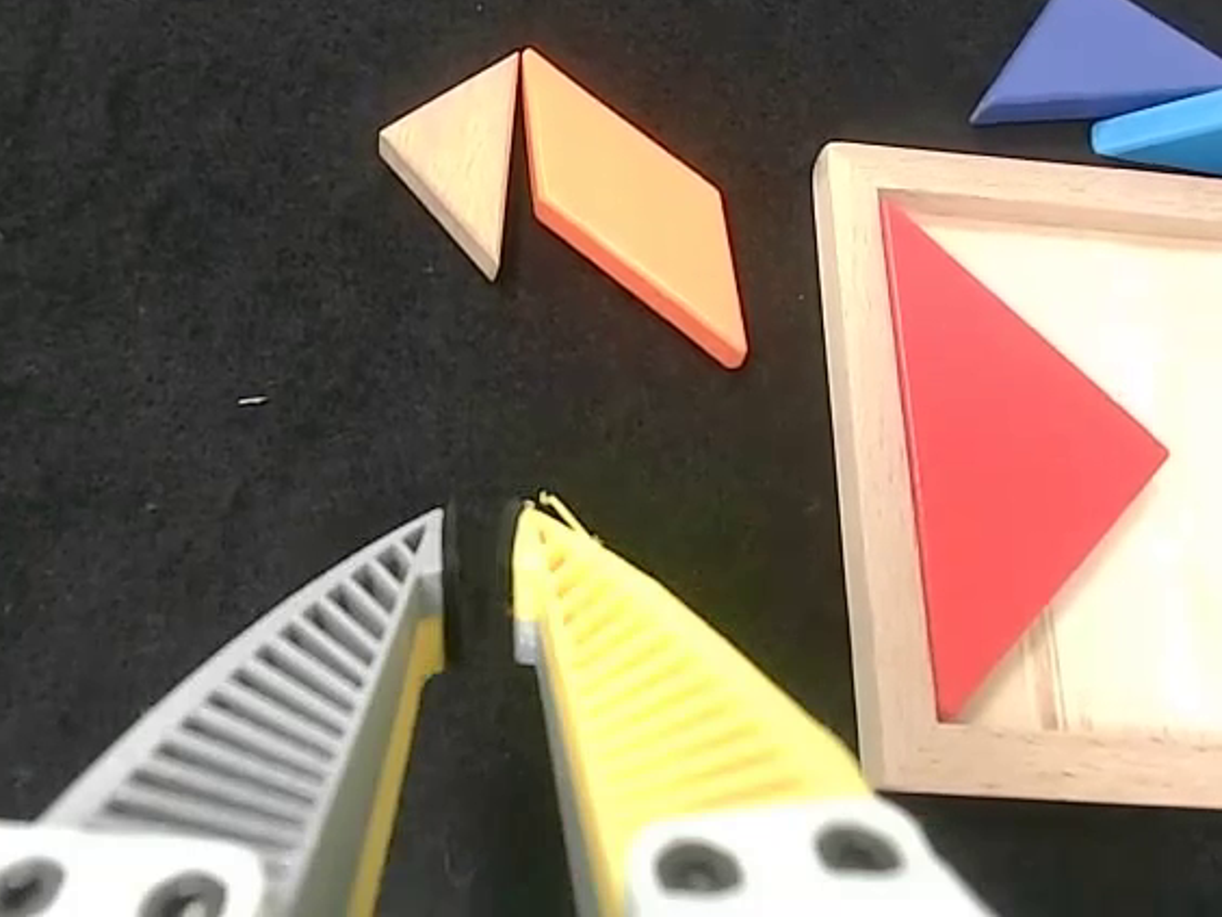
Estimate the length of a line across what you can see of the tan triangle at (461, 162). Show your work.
Real span ≈ 2.4 cm
Edges: (382, 156), (508, 166)
Apparent span = √((508 − 382)² + (166 − 156)²) = 126 px
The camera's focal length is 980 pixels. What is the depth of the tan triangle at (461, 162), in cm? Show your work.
Distance = focal length × real span / apparent span = 980 × 2.4 / 126 = 18.7 cm
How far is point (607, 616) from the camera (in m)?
0.118
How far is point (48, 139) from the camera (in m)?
0.188
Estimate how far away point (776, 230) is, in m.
0.195
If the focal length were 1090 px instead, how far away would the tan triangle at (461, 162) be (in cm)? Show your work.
Distance = focal length × real span / apparent span = 1090 × 2.4 / 126 = 20.8 cm
